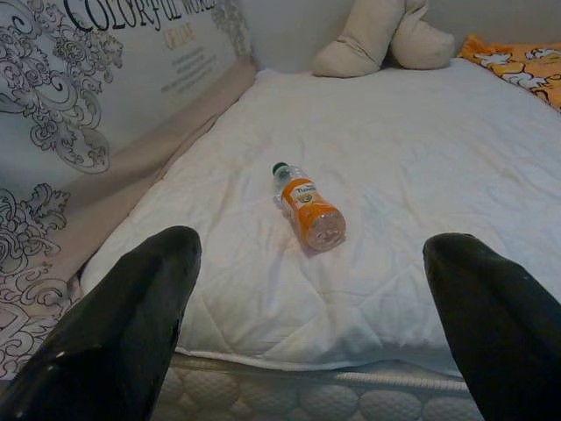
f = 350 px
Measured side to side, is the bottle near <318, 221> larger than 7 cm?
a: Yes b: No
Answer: b: No
